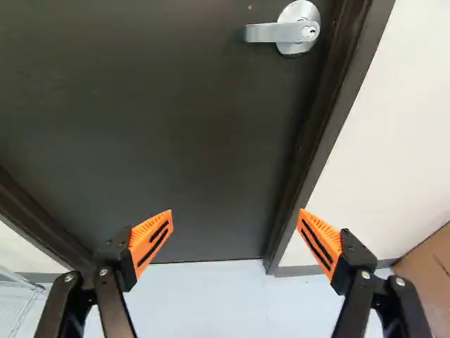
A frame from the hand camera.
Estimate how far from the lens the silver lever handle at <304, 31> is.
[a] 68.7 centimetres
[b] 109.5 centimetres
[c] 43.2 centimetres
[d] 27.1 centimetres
[d] 27.1 centimetres
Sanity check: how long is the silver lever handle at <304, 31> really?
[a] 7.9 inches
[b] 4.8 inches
[b] 4.8 inches
